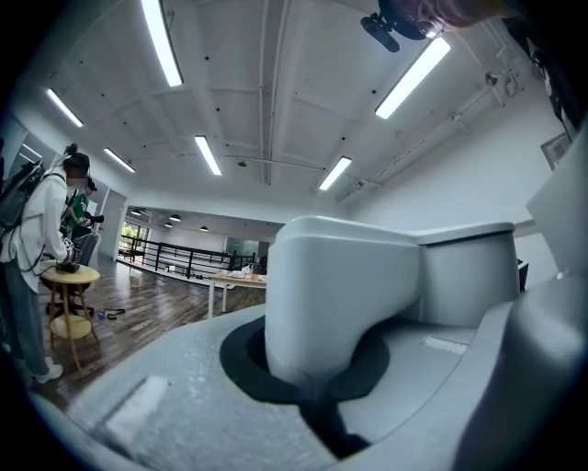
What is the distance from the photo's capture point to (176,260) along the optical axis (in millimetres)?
3895

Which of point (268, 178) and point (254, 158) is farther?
point (268, 178)

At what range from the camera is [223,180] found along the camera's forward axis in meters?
4.08

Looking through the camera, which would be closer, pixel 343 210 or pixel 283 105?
pixel 283 105

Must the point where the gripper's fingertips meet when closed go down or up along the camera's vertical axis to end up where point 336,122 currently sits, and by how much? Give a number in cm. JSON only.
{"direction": "up", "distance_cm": 199.3}

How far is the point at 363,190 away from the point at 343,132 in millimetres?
2044

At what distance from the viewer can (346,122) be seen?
197.8cm

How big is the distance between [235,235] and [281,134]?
3930 millimetres

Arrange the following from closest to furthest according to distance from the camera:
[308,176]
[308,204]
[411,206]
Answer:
[411,206], [308,176], [308,204]

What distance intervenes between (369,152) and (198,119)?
3.65 metres

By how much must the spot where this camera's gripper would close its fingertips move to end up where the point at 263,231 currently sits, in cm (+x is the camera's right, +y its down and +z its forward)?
(-125.3, -10.4, 514.3)

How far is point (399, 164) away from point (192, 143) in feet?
16.05

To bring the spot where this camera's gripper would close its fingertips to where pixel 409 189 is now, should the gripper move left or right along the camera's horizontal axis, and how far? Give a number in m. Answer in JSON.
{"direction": "right", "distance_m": 2.365}

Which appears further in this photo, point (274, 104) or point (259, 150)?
point (259, 150)

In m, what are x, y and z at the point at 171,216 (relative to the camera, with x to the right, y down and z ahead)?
(-4.843, -0.625, 4.338)

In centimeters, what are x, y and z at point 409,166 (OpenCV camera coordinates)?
(243.5, -141.0, 232.1)

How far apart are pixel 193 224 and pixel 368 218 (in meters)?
6.25

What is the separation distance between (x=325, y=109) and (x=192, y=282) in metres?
5.32

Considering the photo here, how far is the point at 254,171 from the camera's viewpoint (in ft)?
12.44

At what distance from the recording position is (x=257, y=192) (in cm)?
425.3

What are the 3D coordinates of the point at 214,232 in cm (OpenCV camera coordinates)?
(-316.0, -1.5, 496.9)

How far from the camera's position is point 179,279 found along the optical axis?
11.049 feet

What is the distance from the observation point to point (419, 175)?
2089mm

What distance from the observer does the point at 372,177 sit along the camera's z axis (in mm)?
3201

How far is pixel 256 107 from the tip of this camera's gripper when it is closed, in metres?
3.01

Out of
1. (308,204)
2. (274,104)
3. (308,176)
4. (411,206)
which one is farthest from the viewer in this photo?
(308,204)

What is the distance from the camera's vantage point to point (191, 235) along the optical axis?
4759mm
